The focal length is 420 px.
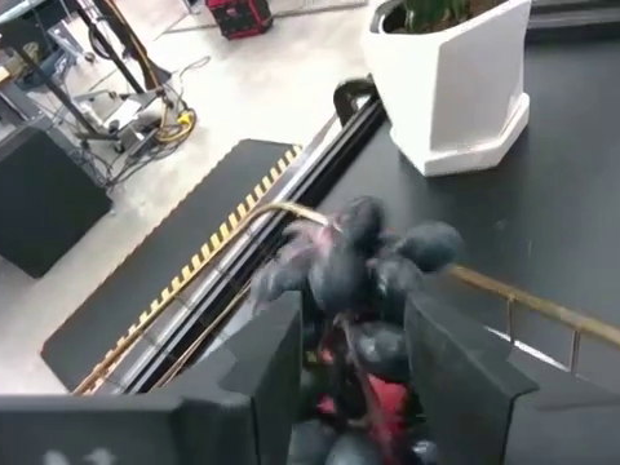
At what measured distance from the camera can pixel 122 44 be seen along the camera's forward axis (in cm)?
305.6

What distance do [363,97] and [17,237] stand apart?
2176 mm

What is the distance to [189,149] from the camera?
2.518 m

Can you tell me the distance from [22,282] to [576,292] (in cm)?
261.6

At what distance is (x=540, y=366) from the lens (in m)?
0.066

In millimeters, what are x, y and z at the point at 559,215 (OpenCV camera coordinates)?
(195, -14, 321)

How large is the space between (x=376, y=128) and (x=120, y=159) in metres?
2.582

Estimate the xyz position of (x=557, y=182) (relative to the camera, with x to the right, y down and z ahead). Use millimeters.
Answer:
(205, -41, 342)

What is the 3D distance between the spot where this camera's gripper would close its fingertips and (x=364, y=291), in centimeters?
2.3

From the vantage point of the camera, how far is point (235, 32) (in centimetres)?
338.1

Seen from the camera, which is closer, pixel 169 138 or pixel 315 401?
pixel 315 401

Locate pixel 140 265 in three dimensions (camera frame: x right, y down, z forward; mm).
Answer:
(-778, 151, 1927)

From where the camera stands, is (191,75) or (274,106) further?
(191,75)

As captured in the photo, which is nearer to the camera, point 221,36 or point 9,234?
point 9,234

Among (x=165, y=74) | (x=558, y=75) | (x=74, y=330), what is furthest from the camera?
(x=165, y=74)

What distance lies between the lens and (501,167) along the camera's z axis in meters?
0.378

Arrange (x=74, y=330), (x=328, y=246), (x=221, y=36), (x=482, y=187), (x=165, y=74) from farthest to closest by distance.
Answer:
(x=221, y=36) → (x=165, y=74) → (x=74, y=330) → (x=482, y=187) → (x=328, y=246)

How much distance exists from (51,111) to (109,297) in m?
1.695

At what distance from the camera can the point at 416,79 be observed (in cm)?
33.3

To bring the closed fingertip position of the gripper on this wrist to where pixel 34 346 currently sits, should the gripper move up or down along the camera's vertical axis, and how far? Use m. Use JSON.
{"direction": "down", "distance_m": 0.481}

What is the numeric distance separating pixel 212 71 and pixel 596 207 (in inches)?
129.27

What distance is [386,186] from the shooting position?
0.421m

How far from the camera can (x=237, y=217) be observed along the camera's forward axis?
1877 mm

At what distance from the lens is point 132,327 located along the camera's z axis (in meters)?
1.669

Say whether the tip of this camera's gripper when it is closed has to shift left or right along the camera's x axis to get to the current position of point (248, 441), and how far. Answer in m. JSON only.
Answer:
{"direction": "left", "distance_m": 0.020}

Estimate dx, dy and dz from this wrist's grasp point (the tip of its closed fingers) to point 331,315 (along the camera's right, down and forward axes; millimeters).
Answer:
(-5, 6, 24)

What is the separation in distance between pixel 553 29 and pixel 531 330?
378 millimetres
